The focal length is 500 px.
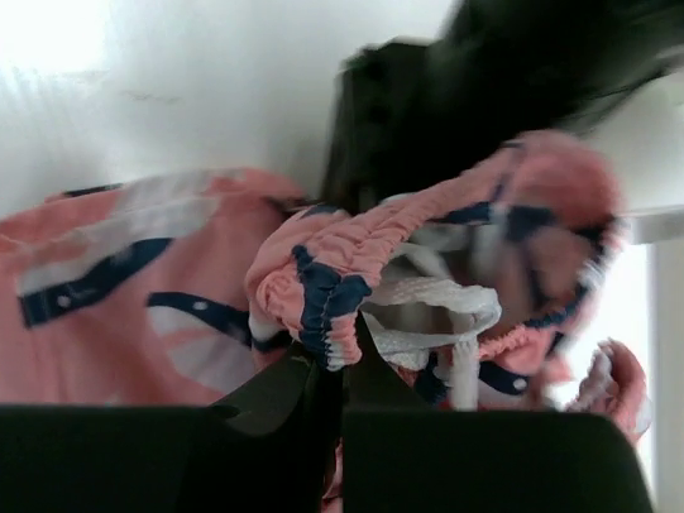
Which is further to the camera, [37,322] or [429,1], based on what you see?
[429,1]

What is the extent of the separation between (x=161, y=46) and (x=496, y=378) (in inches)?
7.30

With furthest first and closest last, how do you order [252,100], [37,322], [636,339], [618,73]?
[636,339]
[252,100]
[37,322]
[618,73]

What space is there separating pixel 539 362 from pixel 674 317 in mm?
418

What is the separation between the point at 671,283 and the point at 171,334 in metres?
0.462

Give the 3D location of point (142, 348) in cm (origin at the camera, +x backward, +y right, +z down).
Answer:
(-16.8, -6.7, 3.1)

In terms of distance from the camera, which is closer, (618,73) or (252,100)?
(618,73)

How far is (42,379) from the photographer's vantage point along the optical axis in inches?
6.28

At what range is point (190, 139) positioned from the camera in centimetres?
22.3

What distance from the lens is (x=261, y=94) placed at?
0.235 m

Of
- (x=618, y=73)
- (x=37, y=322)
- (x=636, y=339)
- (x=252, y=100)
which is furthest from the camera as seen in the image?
(x=636, y=339)

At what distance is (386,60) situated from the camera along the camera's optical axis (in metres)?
0.176

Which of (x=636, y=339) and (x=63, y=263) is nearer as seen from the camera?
(x=63, y=263)

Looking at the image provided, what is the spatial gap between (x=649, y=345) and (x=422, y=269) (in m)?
0.414

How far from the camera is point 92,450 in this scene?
0.109 feet

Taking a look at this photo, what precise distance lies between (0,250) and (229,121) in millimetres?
110

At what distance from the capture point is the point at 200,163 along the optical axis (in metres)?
0.227

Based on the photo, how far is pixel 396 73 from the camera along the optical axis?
0.173 metres

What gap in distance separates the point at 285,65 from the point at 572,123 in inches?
5.63

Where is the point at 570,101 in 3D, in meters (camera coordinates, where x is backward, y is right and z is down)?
(-0.136, 0.064, -0.043)

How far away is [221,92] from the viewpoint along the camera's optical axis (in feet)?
0.741

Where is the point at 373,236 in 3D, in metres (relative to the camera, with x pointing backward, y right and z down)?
(-0.113, 0.007, -0.005)

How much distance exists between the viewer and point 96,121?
20.4cm
